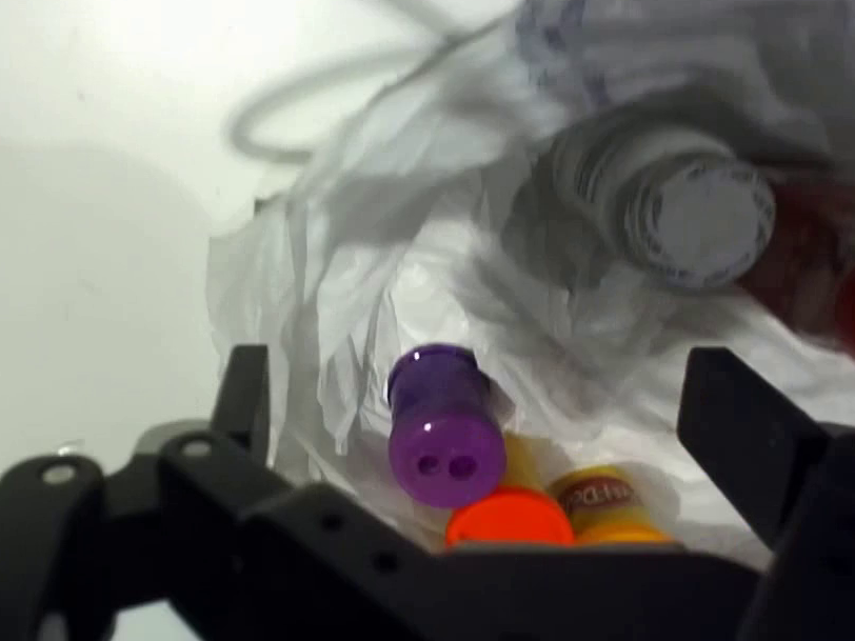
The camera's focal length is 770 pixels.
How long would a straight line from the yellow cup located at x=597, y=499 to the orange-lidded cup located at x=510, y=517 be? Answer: 5.4 cm
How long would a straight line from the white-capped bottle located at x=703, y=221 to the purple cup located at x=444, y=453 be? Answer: 12.7 cm
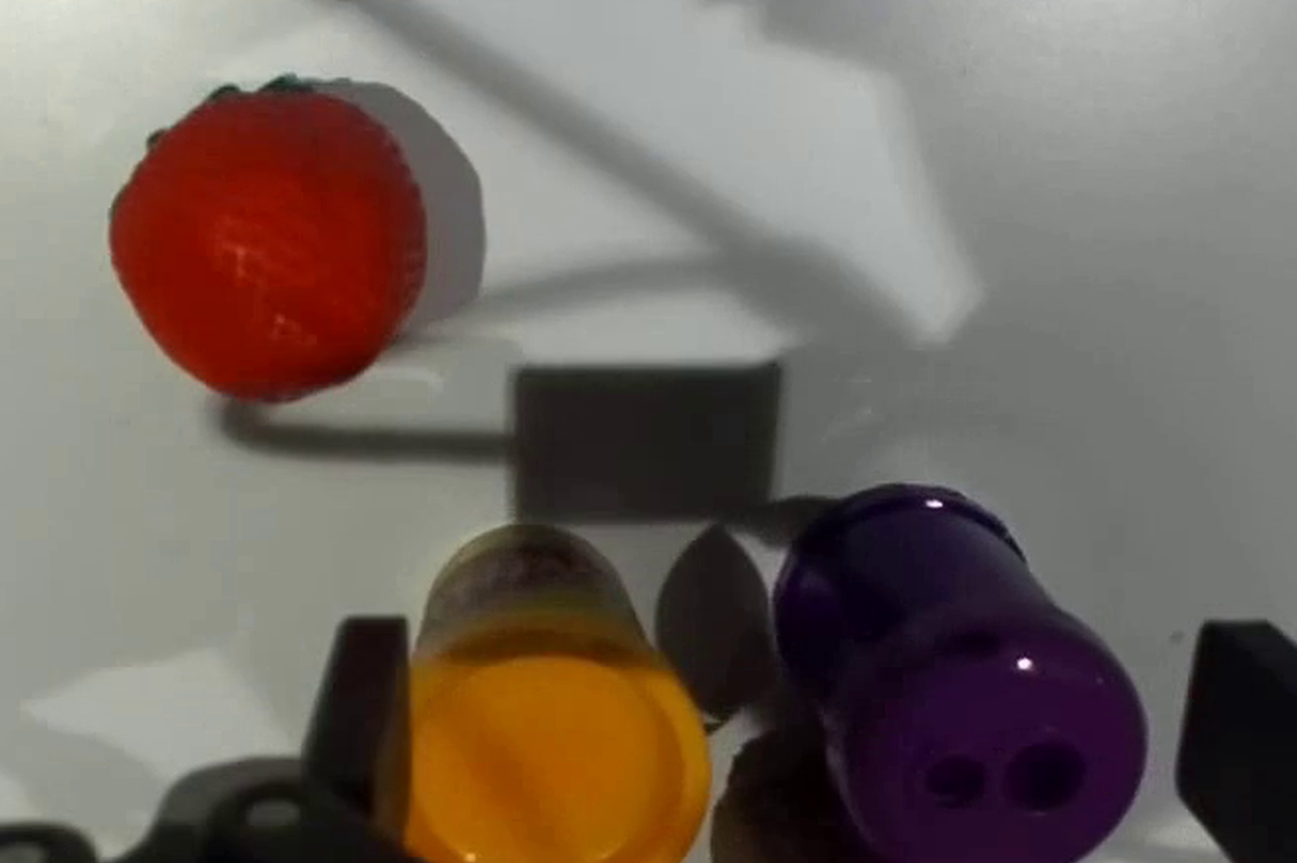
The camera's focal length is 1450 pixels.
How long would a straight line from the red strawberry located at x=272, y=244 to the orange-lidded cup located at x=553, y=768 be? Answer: 8.5 cm
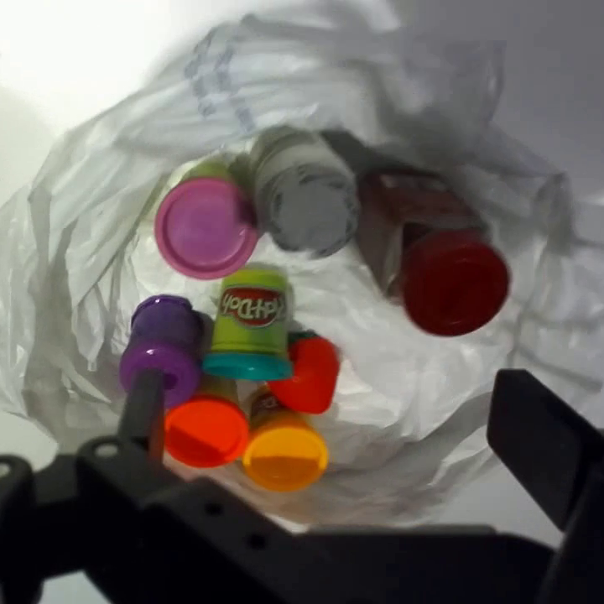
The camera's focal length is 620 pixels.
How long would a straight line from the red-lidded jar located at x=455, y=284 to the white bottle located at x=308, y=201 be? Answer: 6.9 cm
